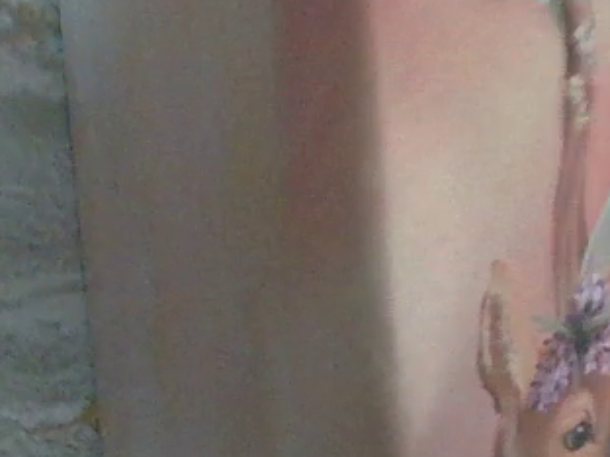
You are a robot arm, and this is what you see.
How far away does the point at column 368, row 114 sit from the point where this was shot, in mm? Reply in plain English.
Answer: From where the picture was taken, the point at column 368, row 114 is about 70 mm away.
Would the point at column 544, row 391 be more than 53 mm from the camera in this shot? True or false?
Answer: True
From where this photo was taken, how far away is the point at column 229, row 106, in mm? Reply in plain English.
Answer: The point at column 229, row 106 sits 91 mm from the camera.
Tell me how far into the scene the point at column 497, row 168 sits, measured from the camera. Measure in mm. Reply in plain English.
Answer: The point at column 497, row 168 has a depth from the camera of 80 mm.
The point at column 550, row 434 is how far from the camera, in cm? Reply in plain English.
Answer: The estimated depth of the point at column 550, row 434 from the camera is 8.9 cm.
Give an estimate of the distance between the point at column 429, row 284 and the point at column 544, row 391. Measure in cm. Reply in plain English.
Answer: The Euclidean distance from the point at column 429, row 284 to the point at column 544, row 391 measures 2.4 cm.
